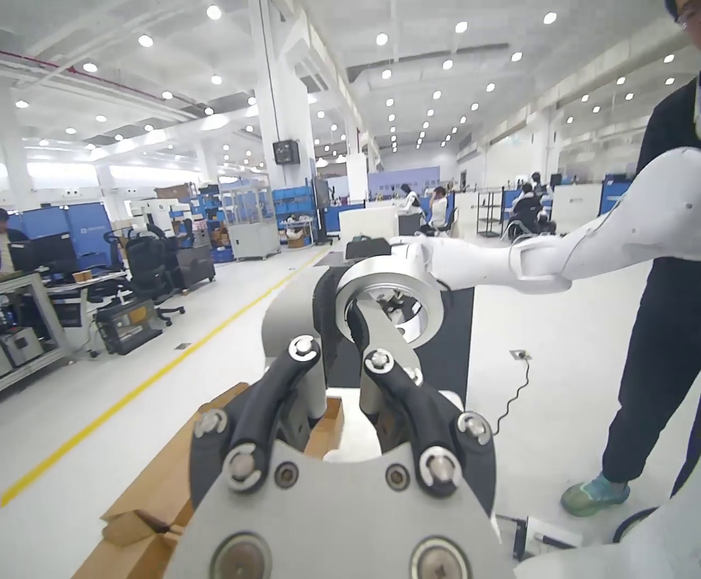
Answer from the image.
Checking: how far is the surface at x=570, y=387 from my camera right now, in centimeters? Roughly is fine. I'd estimate 157 cm.
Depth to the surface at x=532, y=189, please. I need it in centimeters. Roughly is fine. 505 cm or so.
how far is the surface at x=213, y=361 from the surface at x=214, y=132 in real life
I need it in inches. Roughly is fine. Straight line: 290 in.
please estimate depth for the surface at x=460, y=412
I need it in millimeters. Looks like 80 mm.
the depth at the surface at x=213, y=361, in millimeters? Close to 2284 mm.
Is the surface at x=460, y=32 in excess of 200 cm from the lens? yep
